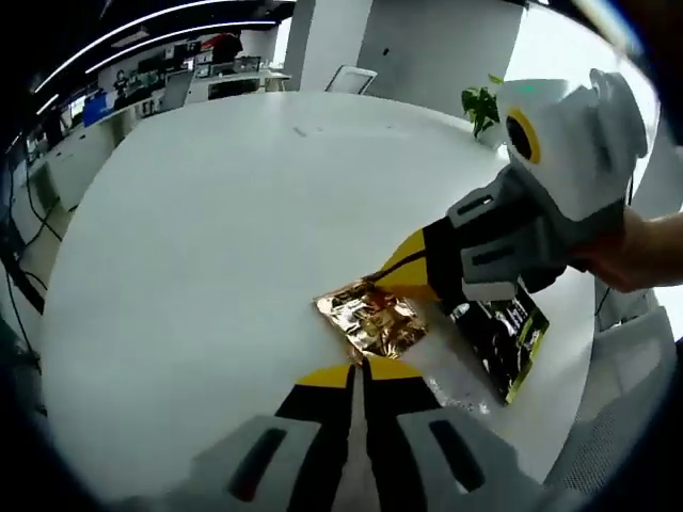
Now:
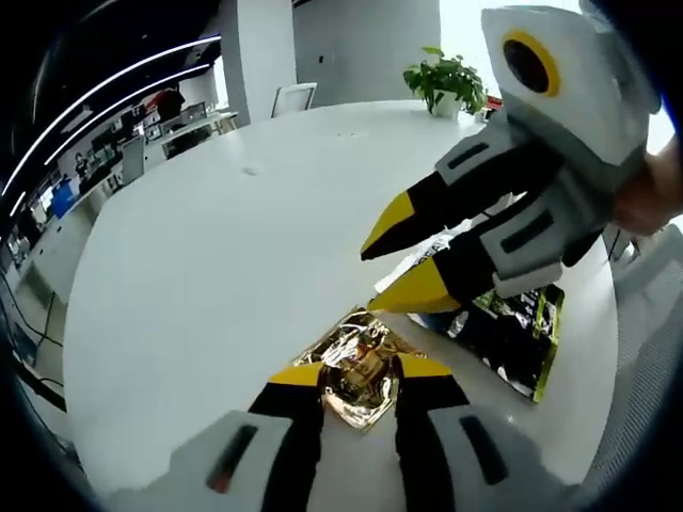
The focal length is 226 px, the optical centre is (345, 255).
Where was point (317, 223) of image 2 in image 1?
[358, 194]
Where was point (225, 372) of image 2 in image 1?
[245, 293]
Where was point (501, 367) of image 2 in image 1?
[485, 360]
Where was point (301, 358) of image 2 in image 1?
[323, 298]
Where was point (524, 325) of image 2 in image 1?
[511, 334]
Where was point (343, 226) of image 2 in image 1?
[380, 204]
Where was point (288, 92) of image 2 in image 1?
[348, 72]
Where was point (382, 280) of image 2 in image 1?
hidden
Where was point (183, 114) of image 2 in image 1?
[236, 62]
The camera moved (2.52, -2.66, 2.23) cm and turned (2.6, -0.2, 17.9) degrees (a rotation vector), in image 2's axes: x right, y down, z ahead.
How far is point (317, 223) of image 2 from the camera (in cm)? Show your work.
Same point in image 1: (358, 194)
Lens distortion: small
Without the rotation = (358, 194) rotated by (-2.6, 0.2, -17.9) degrees = (341, 204)
Shift in x = 341 - 317 = 24 px
Pixels from centre = 341 - 345 = -4 px
Depth = (focal length * move right - pixels from centre * move ahead) / shift = (226 * 2.52 - (-4) * 2.23) / 24 = (569.52 - (-8.92)) / 24 = 578.44 / 24 = 24.1 cm
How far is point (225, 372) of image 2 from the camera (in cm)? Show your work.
Same point in image 1: (245, 293)
Lens distortion: too large to triangulate
Depth by eye ~ 12.4 cm
